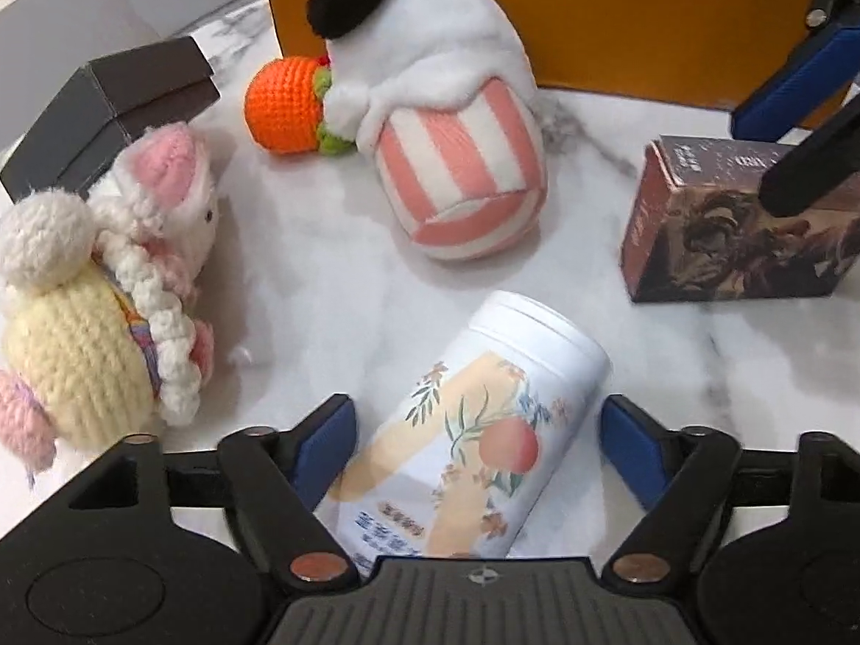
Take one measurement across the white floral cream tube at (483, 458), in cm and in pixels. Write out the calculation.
Physical size ≈ 4.4 cm
Opposite edges: (408, 397), (536, 501)
Apparent size = sqrt((536 - 408)^2 + (501 - 397)^2) = 165 px
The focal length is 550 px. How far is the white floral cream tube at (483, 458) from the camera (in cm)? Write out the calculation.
Distance from the camera = focal length * physical size / apparent size = 550 * 4.4 / 165 = 14.7 cm
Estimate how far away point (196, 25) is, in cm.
104.9
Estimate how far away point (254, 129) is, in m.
0.206
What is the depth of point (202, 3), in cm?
104.4
